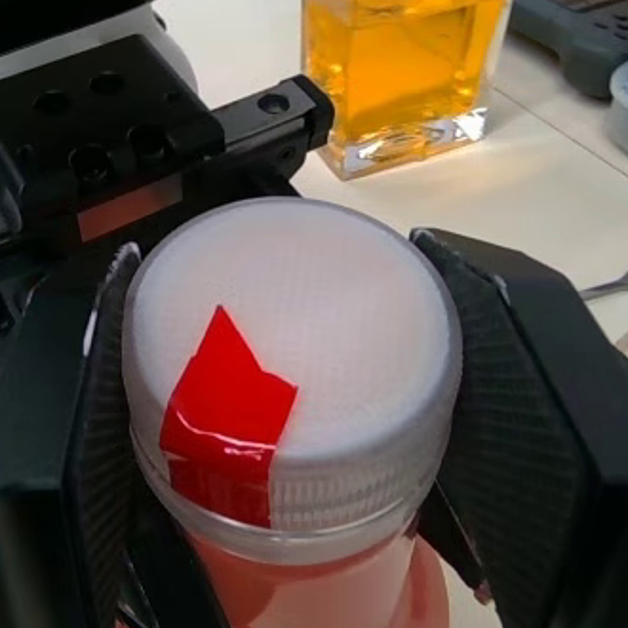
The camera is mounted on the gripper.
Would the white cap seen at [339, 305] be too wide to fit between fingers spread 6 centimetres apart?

No.

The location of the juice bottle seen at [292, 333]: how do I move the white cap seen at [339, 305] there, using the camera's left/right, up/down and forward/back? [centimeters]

0.5 centimetres to the left, 0.3 centimetres down and 0.2 centimetres back.

